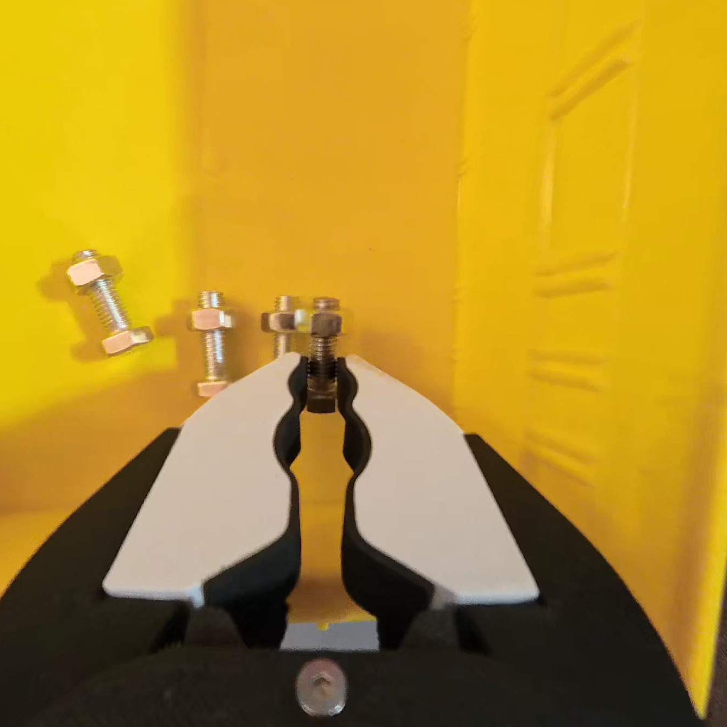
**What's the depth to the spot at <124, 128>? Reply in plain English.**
The z-distance from the camera to the spot at <124, 128> is 15.2 cm.

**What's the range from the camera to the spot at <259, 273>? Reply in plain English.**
Along the camera's viewing axis, the spot at <259, 273> is 16.4 cm out.

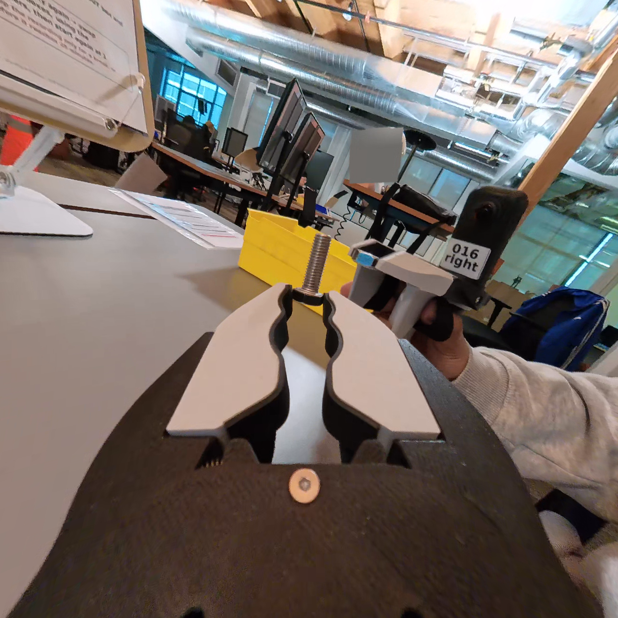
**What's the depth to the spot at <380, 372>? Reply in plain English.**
The z-distance from the camera to the spot at <380, 372> is 7.9 cm.

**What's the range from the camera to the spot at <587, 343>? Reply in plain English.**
Along the camera's viewing axis, the spot at <587, 343> is 163.8 cm out.

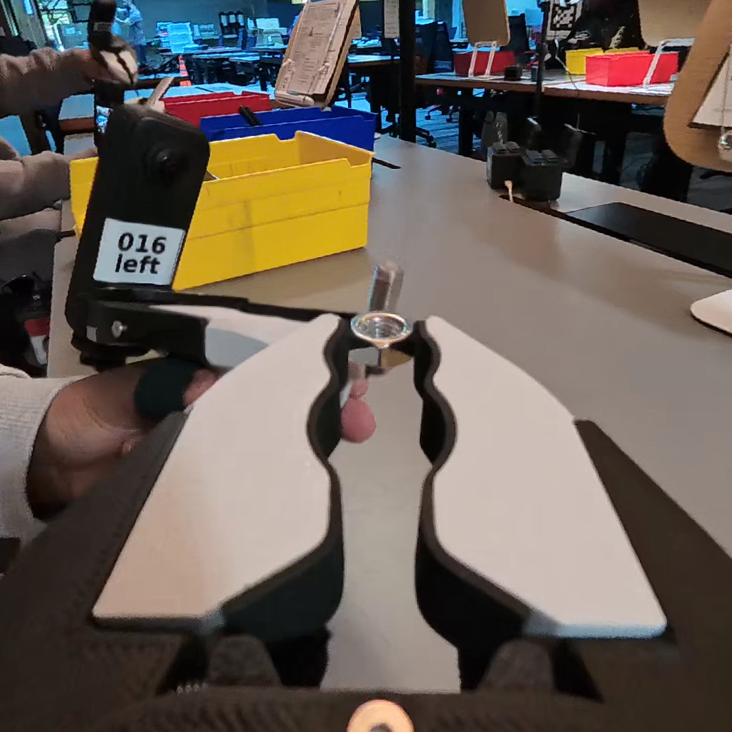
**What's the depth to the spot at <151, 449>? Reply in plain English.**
The z-distance from the camera to the spot at <151, 449> is 8.9 cm.

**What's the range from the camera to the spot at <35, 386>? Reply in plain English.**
Along the camera's viewing axis, the spot at <35, 386> is 26.4 cm out.

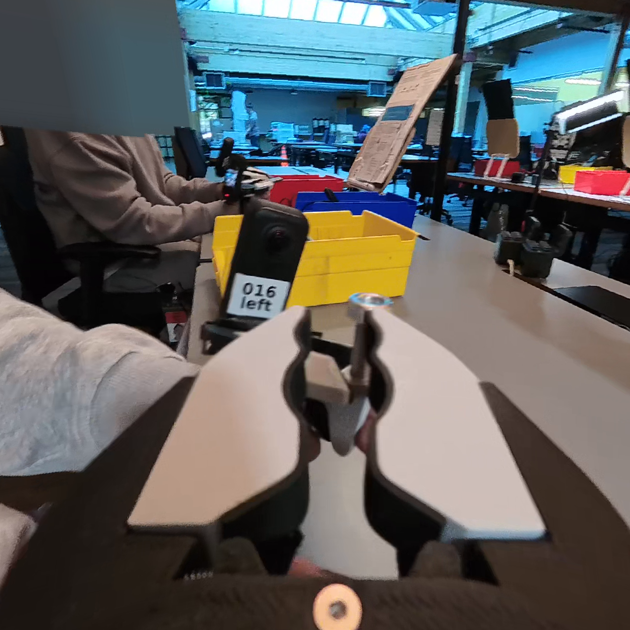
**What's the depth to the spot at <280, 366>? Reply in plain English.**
The z-distance from the camera to the spot at <280, 366> is 9.9 cm.

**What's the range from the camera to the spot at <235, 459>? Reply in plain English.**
Along the camera's viewing axis, the spot at <235, 459> is 7.5 cm out.

